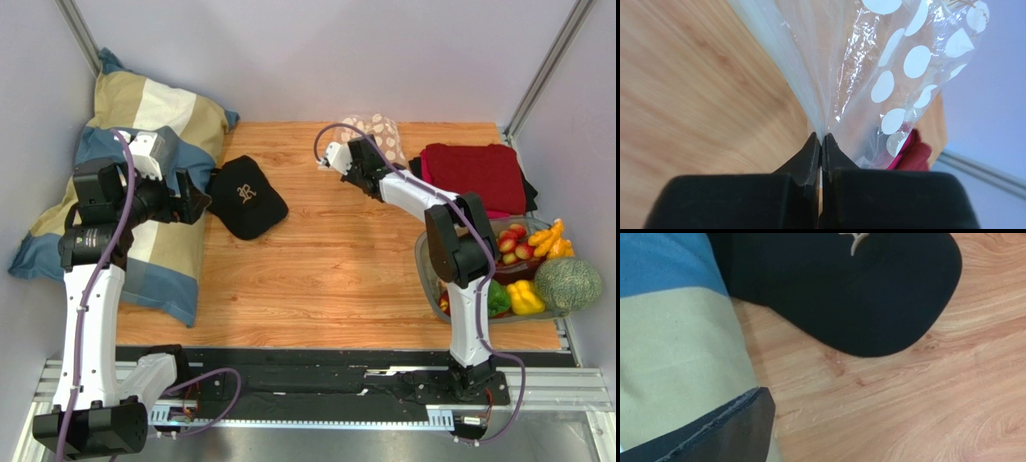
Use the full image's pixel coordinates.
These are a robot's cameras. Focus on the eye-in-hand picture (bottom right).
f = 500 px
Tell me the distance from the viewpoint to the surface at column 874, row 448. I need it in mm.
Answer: about 433 millimetres
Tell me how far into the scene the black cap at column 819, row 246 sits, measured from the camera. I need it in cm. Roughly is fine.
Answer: about 40 centimetres
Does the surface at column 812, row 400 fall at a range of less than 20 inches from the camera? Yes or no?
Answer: yes
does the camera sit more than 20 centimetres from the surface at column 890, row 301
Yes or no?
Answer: yes
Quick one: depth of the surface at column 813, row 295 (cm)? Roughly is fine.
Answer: about 43 centimetres
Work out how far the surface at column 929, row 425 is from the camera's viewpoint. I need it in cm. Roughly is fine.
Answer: about 44 centimetres
